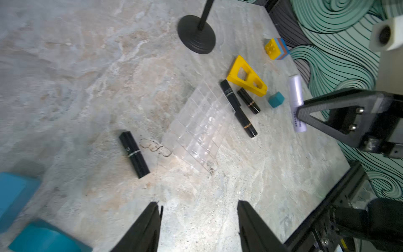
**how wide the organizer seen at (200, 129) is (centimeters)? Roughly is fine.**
11 centimeters

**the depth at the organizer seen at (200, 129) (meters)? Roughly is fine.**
0.31 meters

